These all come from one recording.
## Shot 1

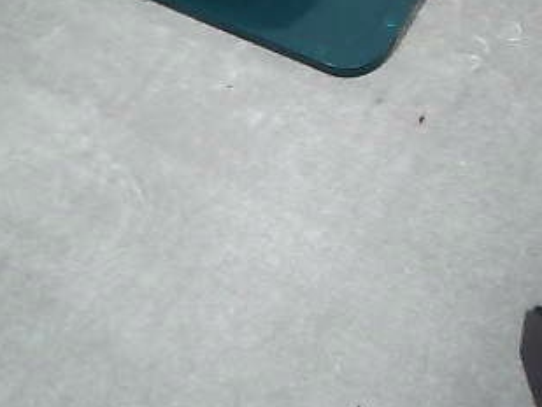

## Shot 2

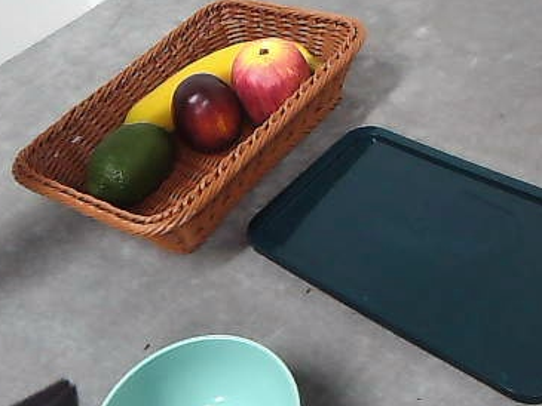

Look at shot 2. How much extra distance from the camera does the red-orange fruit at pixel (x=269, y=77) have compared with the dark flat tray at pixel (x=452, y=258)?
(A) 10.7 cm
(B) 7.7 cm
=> (A)
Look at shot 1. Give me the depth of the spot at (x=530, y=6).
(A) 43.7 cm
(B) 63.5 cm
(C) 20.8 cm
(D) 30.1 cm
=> (A)
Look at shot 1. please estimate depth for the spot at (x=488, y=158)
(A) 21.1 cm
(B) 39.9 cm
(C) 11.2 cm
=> (B)
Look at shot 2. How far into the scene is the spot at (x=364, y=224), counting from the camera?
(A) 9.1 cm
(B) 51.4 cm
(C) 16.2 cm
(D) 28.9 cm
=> (B)
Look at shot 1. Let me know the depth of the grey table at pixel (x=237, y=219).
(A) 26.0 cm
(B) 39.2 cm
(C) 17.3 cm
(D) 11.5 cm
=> (B)
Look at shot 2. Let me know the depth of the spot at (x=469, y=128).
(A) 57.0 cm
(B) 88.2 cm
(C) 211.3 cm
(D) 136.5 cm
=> (A)
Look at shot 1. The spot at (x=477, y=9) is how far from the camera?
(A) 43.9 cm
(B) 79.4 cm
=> (A)
